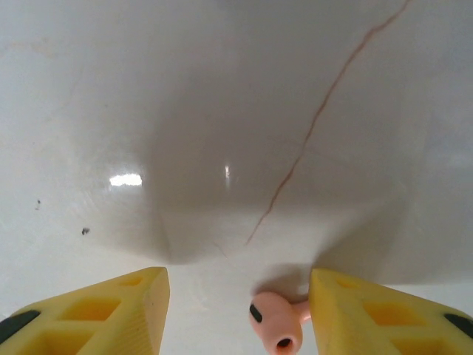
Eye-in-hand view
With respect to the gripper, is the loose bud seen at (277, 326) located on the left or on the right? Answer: right
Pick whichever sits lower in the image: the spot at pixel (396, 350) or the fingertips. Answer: the spot at pixel (396, 350)
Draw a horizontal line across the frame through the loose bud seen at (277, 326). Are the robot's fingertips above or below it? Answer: above
